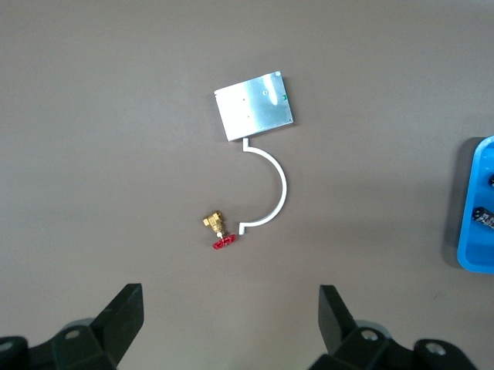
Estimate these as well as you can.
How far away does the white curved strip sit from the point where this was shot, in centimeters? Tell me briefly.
Somewhere near 59.9 cm.
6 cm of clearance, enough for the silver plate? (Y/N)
N
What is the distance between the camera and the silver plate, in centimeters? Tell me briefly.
56.8 cm or so.
